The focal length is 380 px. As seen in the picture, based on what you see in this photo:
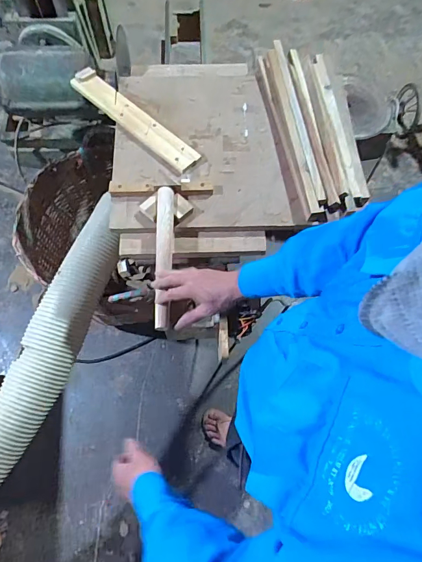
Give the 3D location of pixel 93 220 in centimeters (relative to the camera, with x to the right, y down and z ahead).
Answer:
(-35.6, -18.1, 113.8)

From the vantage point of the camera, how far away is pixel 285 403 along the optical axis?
304 millimetres

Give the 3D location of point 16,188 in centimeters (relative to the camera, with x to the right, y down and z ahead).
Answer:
(-103.1, -49.1, 200.0)

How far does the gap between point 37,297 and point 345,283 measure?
1578 millimetres

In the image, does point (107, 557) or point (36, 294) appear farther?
point (36, 294)

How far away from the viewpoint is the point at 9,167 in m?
1.999

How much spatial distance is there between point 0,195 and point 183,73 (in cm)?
135.9

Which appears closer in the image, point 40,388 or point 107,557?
point 40,388

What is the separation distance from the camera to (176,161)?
93.0cm

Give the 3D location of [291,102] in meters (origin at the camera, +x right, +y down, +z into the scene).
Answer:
(0.211, -0.471, 0.994)

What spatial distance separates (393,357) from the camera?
0.899ft

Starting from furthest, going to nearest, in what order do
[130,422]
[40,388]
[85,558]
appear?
[130,422] → [85,558] → [40,388]

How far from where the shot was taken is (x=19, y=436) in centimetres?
97.8

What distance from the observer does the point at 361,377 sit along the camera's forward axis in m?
0.281

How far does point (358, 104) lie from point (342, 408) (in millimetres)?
1537

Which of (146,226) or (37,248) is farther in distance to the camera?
(37,248)

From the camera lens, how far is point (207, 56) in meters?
2.435

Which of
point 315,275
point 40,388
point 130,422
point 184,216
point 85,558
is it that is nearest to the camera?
point 315,275

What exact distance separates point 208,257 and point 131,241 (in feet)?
0.610

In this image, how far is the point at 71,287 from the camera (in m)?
1.037

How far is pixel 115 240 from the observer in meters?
1.119

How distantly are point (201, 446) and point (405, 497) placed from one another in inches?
54.37

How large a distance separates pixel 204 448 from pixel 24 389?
76.5 centimetres
